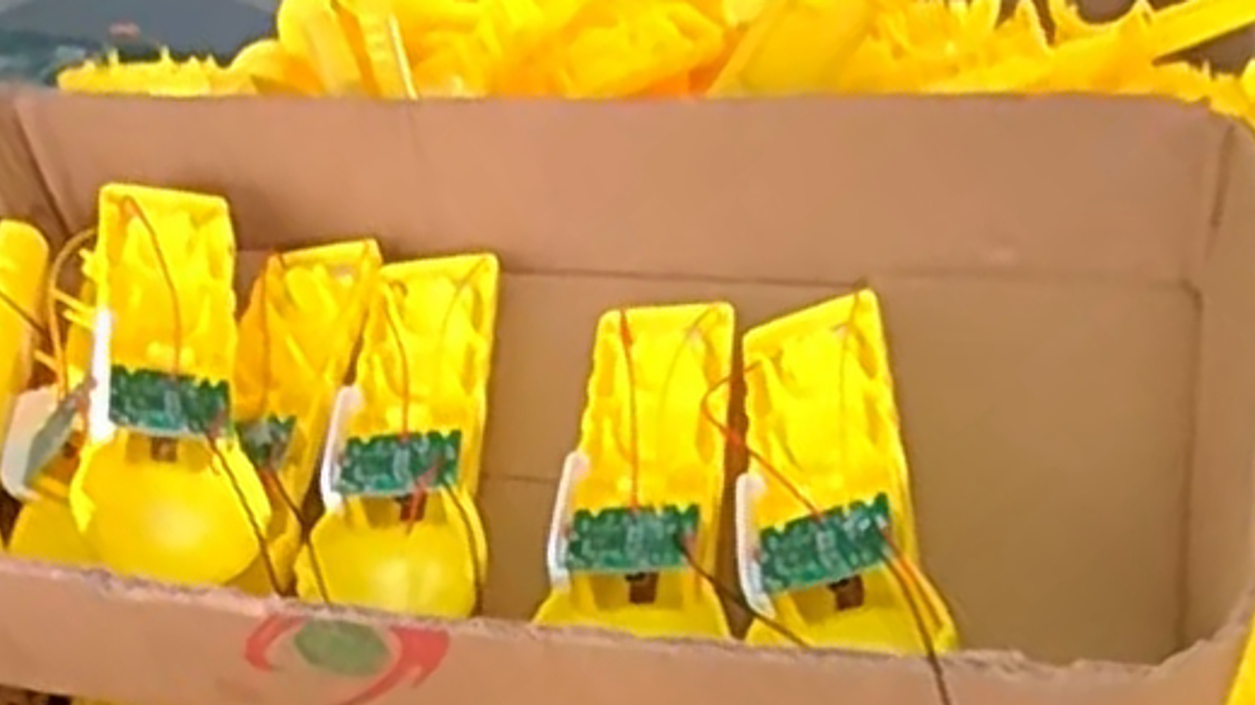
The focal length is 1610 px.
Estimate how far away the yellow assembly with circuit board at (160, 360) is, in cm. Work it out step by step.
Opposite edges: (173, 189), (170, 584)
Actual size ≈ 12.0 cm
Size in the image = √((173 − 170)² + (584 − 189)²) = 395 px
Depth = focal length × actual size ÷ size in the image = 1610 × 12.0 ÷ 395 = 48.9 cm
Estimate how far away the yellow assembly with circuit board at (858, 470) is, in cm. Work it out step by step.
Opposite edges: (803, 307), (884, 652)
Actual size ≈ 9.9 cm
Size in the image = √((884 − 803)² + (652 − 307)²) = 354 px
Depth = focal length × actual size ÷ size in the image = 1610 × 9.9 ÷ 354 = 45.0 cm
